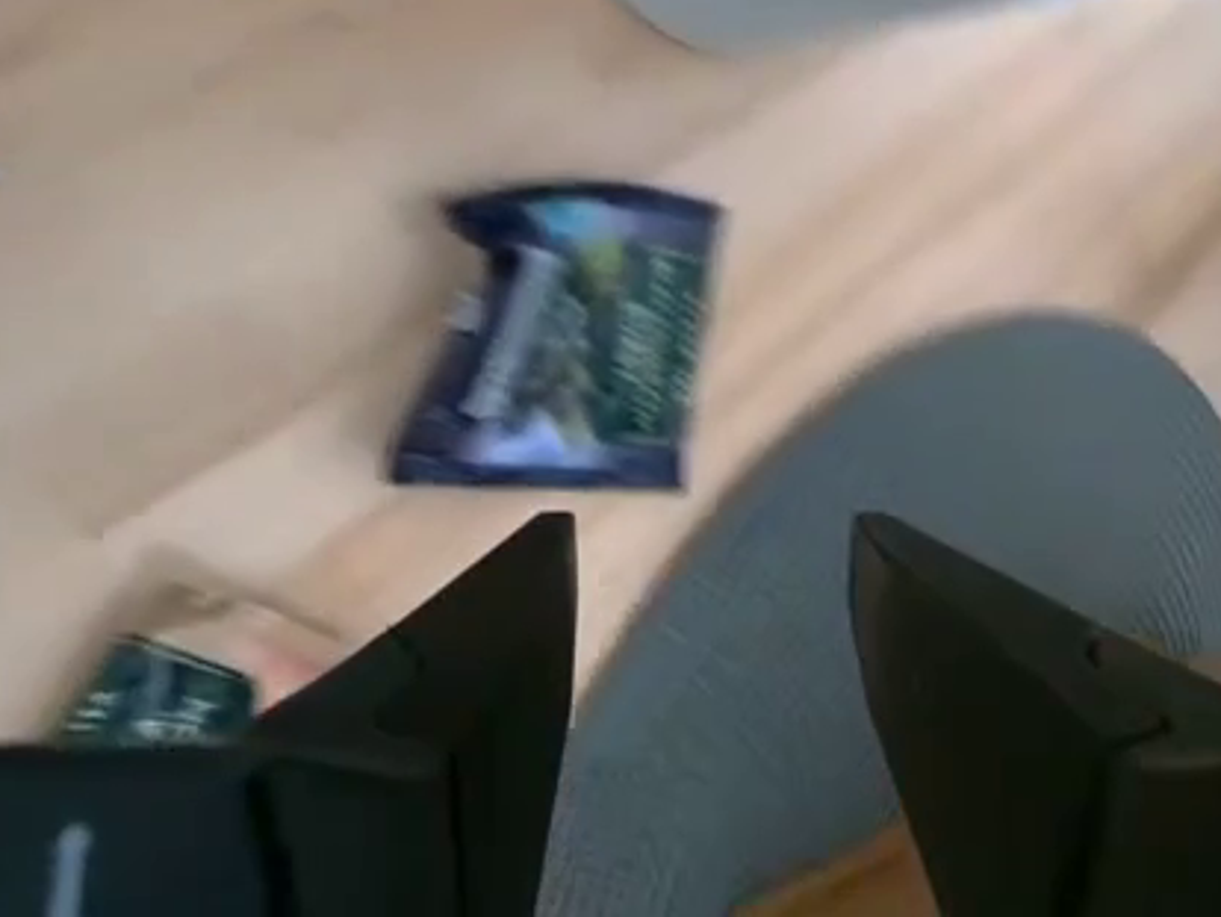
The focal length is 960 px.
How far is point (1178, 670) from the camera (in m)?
0.068
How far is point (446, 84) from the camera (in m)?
0.175
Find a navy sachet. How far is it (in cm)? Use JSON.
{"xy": [558, 337], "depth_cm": 19.0}
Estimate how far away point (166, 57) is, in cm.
14.9
